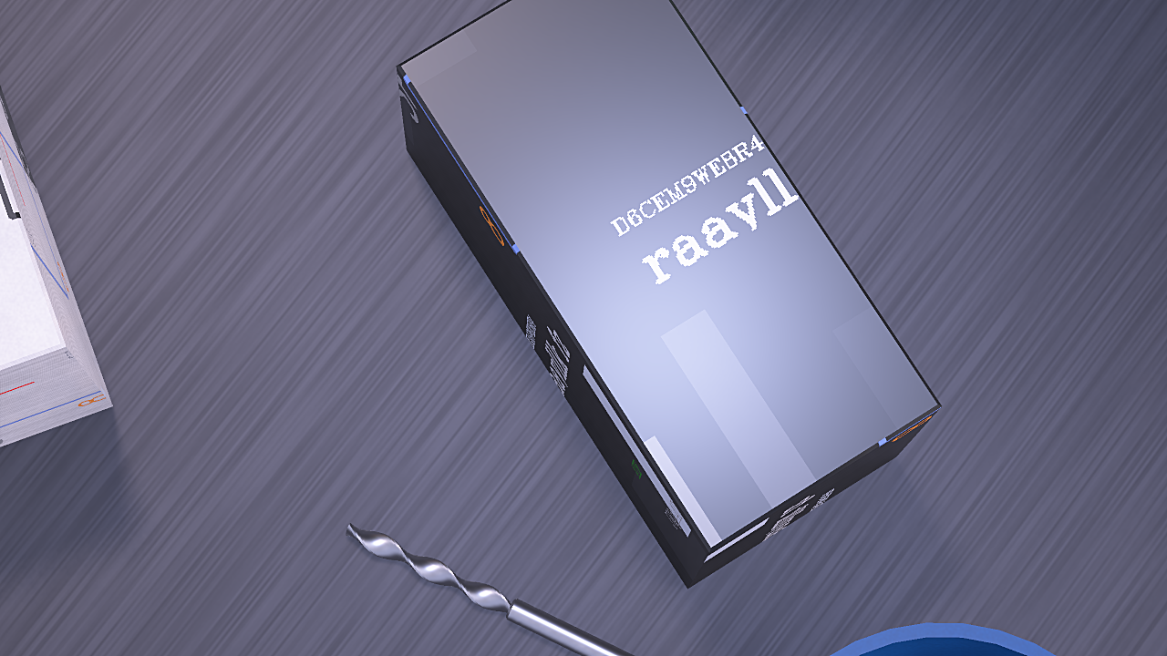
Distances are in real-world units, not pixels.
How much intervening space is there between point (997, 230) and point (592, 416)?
0.379 ft

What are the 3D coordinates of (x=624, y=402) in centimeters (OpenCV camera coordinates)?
(0.9, 1.6, 59.4)

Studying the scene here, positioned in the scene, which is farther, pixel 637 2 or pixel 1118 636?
pixel 1118 636

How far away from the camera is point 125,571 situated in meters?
0.655

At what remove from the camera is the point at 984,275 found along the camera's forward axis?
676 mm

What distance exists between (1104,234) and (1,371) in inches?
10.58

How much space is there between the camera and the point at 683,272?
0.600 m

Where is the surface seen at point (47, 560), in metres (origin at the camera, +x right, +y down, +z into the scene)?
(-0.127, 0.055, 0.655)

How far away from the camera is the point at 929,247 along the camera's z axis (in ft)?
2.221

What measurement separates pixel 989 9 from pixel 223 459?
219 millimetres

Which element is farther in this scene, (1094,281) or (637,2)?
(1094,281)

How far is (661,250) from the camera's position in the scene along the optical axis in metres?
0.601

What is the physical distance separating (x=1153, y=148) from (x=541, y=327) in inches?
6.49

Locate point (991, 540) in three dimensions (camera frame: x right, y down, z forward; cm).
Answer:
(9.8, 5.1, 66.3)

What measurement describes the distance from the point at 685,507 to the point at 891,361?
2.16 inches

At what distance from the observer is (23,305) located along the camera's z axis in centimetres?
59.1

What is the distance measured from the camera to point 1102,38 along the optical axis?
689 millimetres

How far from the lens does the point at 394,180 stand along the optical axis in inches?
26.62

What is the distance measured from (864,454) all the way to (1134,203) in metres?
0.128

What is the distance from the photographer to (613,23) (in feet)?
2.005
